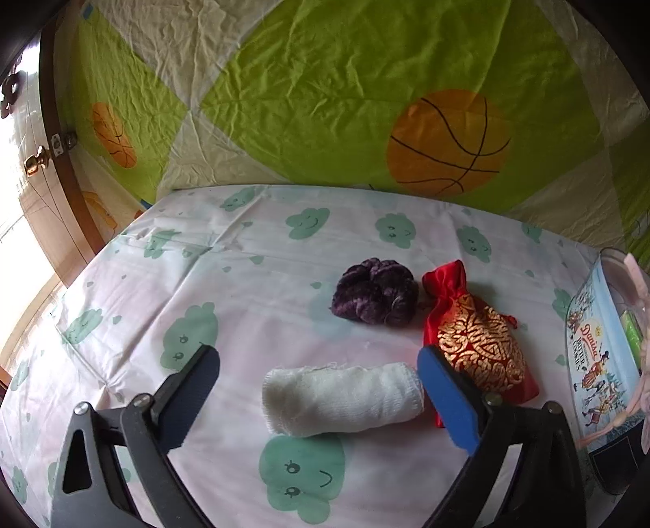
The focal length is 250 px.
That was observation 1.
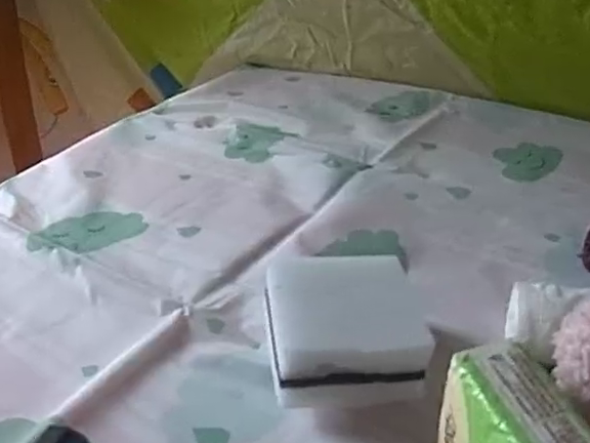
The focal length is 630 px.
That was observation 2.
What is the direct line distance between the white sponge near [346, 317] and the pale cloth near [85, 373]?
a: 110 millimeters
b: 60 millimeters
a
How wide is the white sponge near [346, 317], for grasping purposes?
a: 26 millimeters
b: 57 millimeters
b
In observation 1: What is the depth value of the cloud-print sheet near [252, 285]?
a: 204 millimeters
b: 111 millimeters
a
